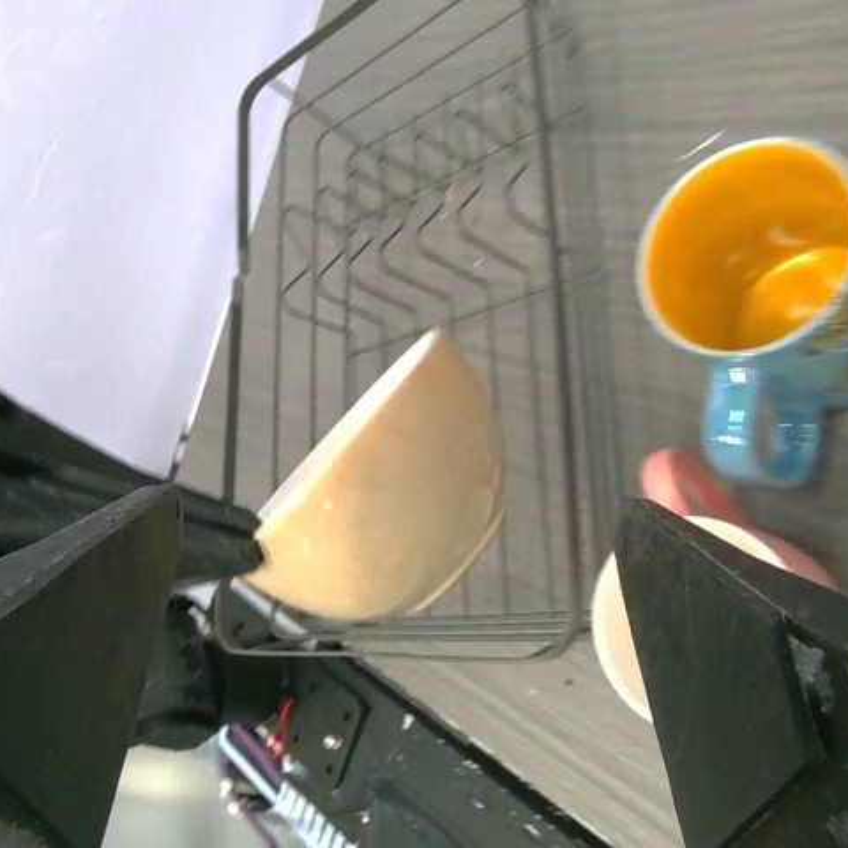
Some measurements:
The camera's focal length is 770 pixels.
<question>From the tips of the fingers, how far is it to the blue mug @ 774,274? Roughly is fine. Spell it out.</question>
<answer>Three hundred eight millimetres.</answer>
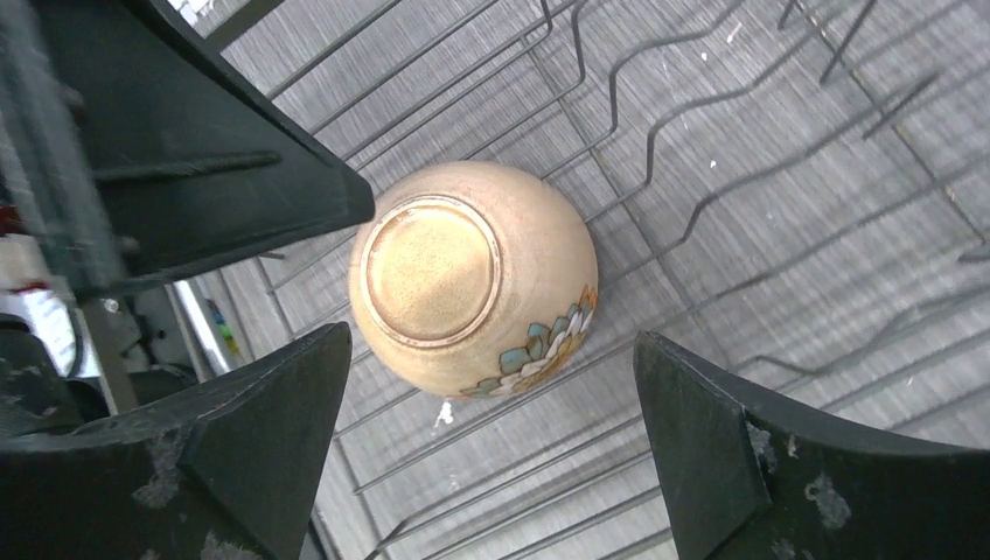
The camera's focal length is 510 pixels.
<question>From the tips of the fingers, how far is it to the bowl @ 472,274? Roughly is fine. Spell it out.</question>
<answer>Thirty-five millimetres.</answer>
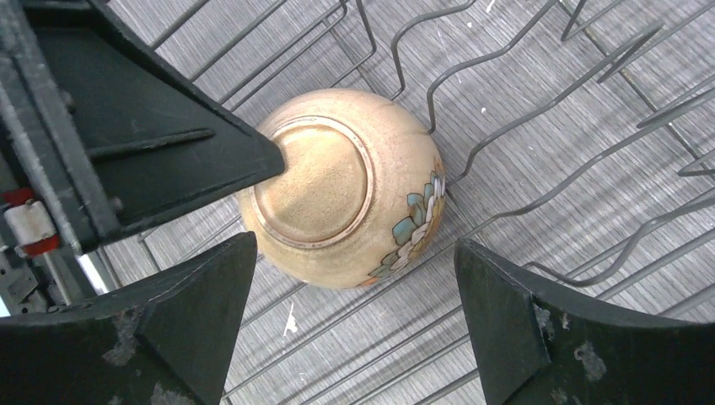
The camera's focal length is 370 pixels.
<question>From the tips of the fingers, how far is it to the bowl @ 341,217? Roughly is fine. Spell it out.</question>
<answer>Thirteen millimetres.</answer>
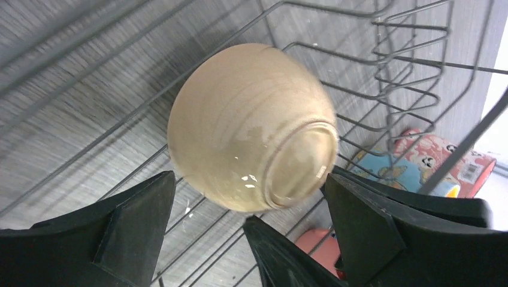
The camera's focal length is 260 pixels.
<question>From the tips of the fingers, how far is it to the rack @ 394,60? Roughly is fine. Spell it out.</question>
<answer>Two hundred seventy-four millimetres.</answer>
